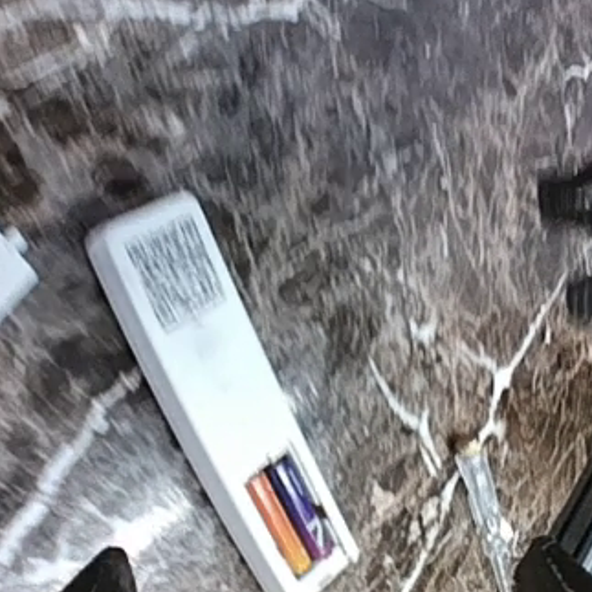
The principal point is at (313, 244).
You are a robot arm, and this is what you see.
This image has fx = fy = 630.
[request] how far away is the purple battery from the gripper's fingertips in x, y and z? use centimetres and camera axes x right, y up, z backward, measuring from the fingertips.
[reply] (-1.2, -2.7, -11.2)
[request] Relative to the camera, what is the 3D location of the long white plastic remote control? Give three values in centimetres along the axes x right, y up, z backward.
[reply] (-4.7, -0.4, -18.5)
